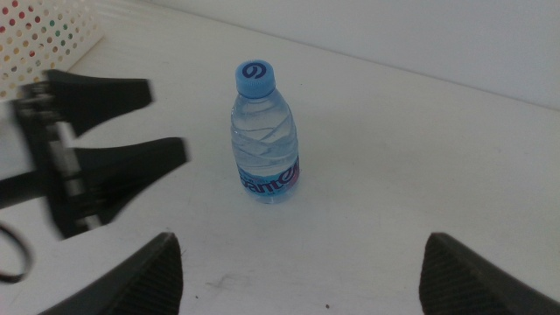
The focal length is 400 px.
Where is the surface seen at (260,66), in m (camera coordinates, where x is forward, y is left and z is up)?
(0.310, 0.015, 0.070)

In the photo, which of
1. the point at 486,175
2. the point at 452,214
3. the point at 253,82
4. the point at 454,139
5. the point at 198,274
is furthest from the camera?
the point at 454,139

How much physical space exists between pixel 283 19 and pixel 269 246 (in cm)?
35.0

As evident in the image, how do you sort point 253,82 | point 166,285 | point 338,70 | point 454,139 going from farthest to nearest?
point 338,70 → point 454,139 → point 253,82 → point 166,285

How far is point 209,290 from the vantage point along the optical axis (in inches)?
15.17

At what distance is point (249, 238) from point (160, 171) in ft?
0.57

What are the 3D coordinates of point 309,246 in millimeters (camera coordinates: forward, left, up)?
(410, -30, -93)

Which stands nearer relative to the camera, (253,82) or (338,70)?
(253,82)

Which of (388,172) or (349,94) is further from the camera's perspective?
(349,94)

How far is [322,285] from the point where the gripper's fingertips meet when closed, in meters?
0.28

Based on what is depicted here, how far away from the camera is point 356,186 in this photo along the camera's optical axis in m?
0.45

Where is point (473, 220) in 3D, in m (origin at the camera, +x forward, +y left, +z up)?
(0.420, -0.204, -0.068)

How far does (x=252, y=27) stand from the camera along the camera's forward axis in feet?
2.08

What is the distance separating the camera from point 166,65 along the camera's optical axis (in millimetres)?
583

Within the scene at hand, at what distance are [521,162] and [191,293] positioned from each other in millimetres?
397

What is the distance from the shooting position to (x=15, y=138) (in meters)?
0.24

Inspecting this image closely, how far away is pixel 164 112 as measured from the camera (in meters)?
0.53

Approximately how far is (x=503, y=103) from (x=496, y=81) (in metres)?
0.04

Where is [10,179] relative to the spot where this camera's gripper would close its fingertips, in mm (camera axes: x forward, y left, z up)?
(117, 166, 18)

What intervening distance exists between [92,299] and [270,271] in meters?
0.33

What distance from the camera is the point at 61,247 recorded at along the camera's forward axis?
0.42 m

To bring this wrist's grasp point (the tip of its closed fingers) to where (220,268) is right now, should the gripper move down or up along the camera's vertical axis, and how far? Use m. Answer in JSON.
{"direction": "down", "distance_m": 0.080}

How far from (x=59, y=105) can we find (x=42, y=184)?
8.3 centimetres

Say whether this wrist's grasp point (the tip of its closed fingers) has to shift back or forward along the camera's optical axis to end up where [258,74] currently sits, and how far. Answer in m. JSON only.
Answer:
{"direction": "forward", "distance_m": 0.191}

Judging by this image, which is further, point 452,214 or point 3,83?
point 3,83

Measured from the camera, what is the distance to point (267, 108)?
0.32 metres

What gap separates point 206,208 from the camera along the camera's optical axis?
1.444 ft
